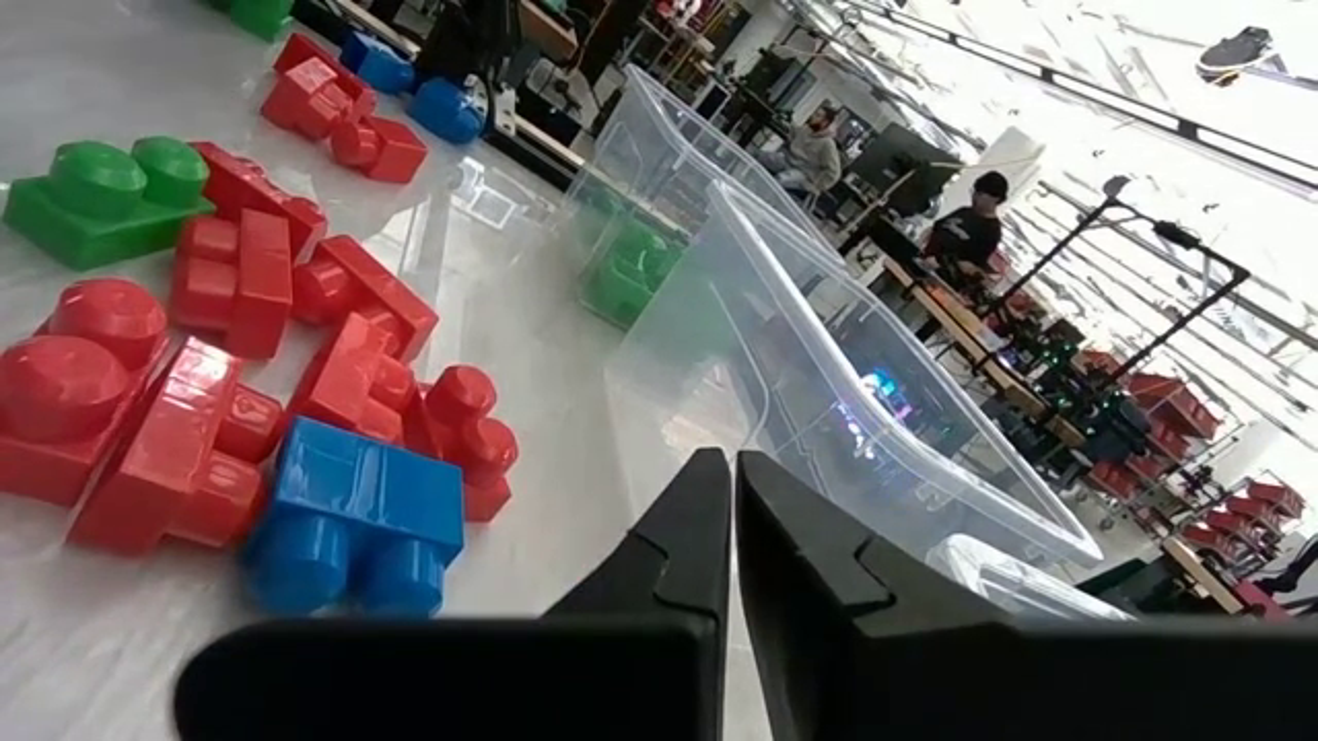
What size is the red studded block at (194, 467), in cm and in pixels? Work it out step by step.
Actual size ≈ 5.7 cm
Edge pixels: (144, 555), (241, 387)
Size in pixels = sqrt((241 - 144)^2 + (555 - 387)^2) = 194 px
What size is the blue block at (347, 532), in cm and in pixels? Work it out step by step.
Actual size ≈ 5.6 cm
Edge pixels: (269, 507), (445, 565)
Size in pixels = sqrt((445 - 269)^2 + (565 - 507)^2) = 185 px
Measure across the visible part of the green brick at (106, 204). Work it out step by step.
Actual size ≈ 4.3 cm
Edge pixels: (91, 144), (121, 257)
Size in pixels = sqrt((121 - 91)^2 + (257 - 144)^2) = 117 px
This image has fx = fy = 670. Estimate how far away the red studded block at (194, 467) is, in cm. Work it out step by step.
Depth = focal length * actual size / size in pixels = 670 * 5.7 / 194 = 19.7 cm
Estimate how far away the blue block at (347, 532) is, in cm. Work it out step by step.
Depth = focal length * actual size / size in pixels = 670 * 5.6 / 185 = 20.3 cm
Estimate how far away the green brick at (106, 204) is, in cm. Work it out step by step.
Depth = focal length * actual size / size in pixels = 670 * 4.3 / 117 = 24.6 cm
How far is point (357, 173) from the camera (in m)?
0.460
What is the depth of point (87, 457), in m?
0.183
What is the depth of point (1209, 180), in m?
4.243
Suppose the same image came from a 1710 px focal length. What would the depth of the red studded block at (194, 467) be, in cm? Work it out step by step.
Depth = focal length * actual size / size in pixels = 1710 * 5.7 / 194 = 50.2 cm
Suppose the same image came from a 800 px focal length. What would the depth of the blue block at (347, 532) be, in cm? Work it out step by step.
Depth = focal length * actual size / size in pixels = 800 * 5.6 / 185 = 24.2 cm
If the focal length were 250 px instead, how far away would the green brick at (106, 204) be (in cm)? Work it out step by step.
Depth = focal length * actual size / size in pixels = 250 * 4.3 / 117 = 9.2 cm
